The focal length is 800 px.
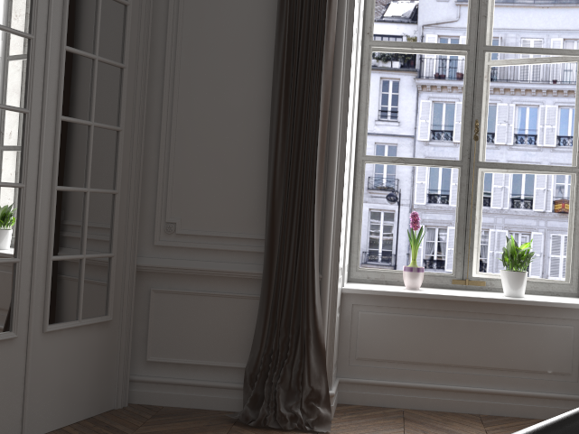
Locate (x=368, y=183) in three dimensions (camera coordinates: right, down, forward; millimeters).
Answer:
(780, -332, 7872)

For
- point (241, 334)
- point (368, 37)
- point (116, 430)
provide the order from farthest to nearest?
point (368, 37), point (241, 334), point (116, 430)

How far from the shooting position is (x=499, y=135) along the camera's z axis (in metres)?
7.73

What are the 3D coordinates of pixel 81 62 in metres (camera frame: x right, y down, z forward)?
(-1.01, -0.76, 3.97)

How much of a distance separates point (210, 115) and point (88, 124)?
28.7 inches

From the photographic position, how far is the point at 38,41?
145 inches

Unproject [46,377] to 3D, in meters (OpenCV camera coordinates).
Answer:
(-1.15, 0.76, 3.88)

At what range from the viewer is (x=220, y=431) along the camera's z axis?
4056 mm

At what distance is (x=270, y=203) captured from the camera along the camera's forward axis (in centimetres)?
433

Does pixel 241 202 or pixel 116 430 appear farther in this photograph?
pixel 241 202

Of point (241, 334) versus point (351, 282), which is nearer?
point (241, 334)

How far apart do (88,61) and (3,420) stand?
5.70 feet

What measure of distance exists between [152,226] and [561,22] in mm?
4973

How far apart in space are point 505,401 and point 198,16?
2.83 m

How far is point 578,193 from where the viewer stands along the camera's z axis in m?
4.86

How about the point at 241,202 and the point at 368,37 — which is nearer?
the point at 241,202

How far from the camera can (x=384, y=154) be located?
7.86 m

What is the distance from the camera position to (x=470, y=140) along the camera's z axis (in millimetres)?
4951

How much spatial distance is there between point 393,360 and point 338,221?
3.12 feet

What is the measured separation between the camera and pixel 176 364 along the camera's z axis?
4531mm

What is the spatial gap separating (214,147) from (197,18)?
2.40 feet

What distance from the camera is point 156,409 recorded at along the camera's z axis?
175 inches

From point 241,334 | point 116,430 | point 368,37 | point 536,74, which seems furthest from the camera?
point 536,74
